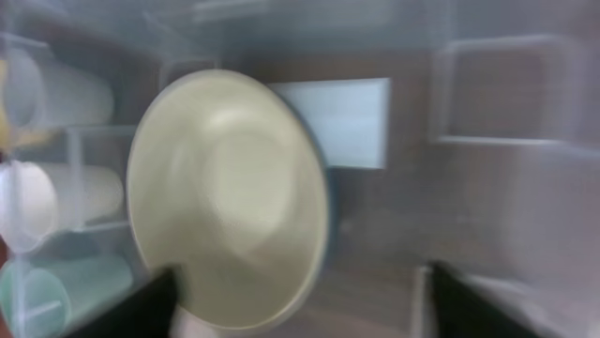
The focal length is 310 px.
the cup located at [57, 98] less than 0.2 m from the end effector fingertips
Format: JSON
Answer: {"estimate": false}
